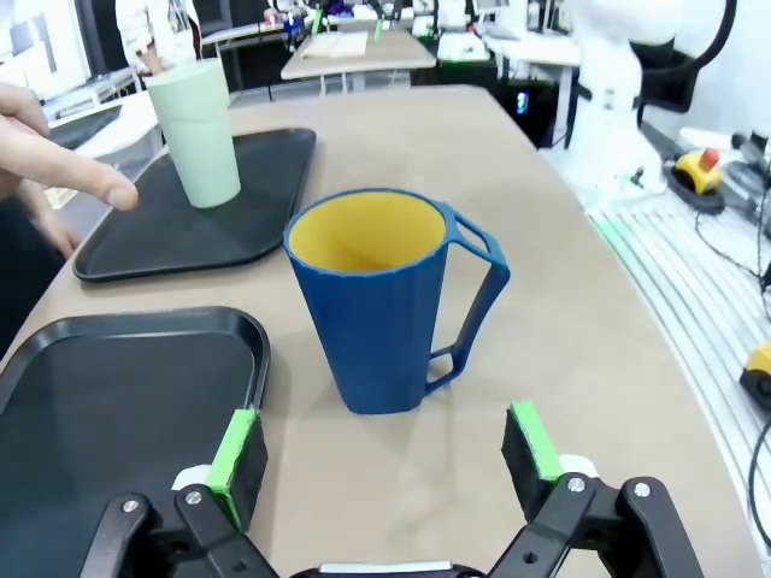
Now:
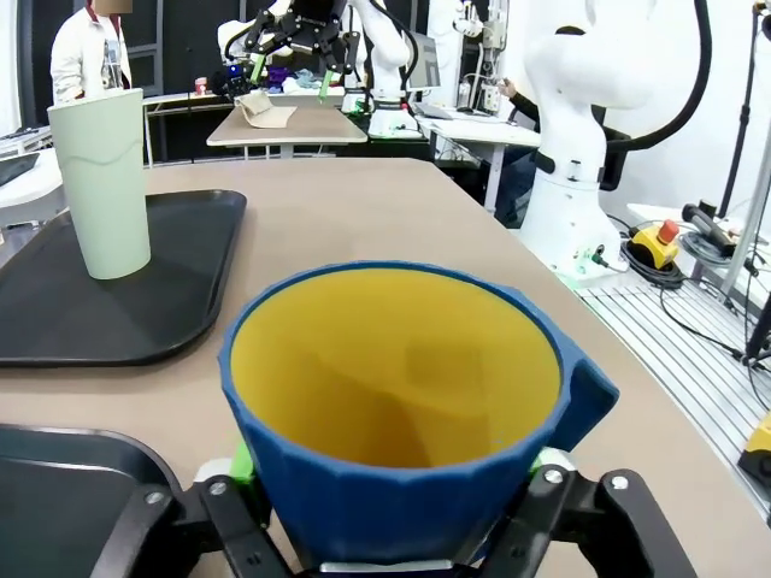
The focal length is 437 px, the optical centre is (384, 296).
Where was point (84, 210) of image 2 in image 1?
[185, 157]
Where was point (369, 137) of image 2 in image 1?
[437, 62]
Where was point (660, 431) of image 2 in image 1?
[618, 321]
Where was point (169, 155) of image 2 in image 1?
[245, 85]
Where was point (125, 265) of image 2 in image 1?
[221, 196]
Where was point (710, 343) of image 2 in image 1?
[738, 269]
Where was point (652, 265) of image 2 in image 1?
[693, 190]
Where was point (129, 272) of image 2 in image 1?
[224, 201]
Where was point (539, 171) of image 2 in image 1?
[579, 99]
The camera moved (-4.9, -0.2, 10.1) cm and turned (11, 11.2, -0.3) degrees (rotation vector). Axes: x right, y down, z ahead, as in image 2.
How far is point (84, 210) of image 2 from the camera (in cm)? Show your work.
Match in image 1: (185, 157)
Lens distortion: too large to triangulate
Depth ≈ 29.7 cm
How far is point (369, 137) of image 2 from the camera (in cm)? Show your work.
Match in image 1: (437, 62)
Lens distortion: too large to triangulate
Depth ≈ 165.5 cm
